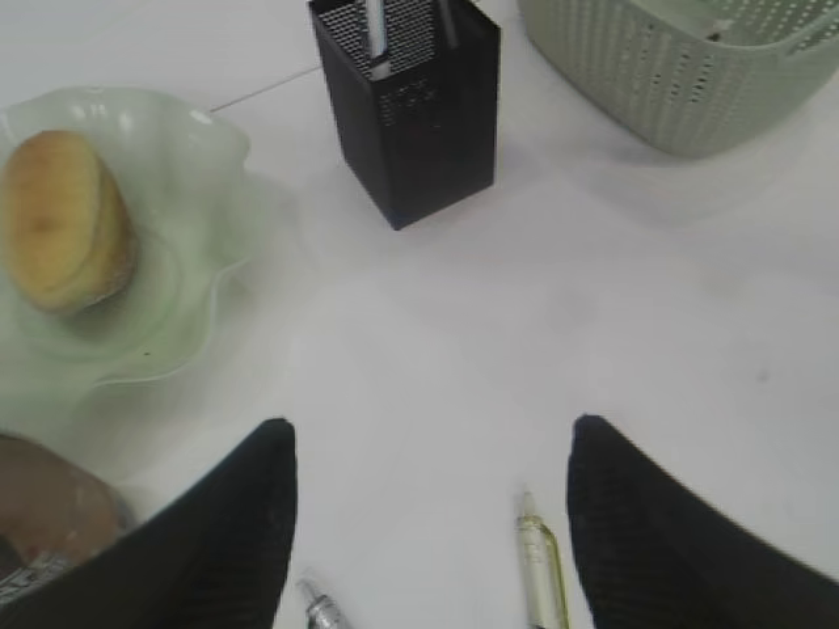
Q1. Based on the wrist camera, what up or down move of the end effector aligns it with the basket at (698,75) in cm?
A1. 5.7 up

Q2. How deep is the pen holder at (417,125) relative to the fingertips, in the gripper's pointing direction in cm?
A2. 23.3

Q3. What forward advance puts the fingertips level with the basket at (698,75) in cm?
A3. 25.3

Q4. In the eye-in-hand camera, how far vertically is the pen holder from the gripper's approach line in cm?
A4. 3.5 up

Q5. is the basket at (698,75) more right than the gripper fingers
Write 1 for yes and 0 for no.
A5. 1

